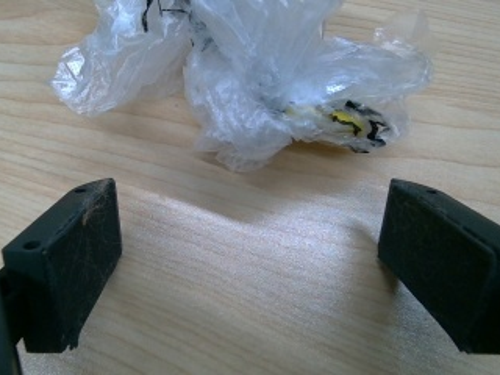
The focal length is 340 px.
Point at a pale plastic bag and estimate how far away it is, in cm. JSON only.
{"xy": [285, 85], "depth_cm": 9.3}
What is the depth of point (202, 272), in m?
0.098
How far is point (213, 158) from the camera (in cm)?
11.6
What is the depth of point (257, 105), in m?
0.091
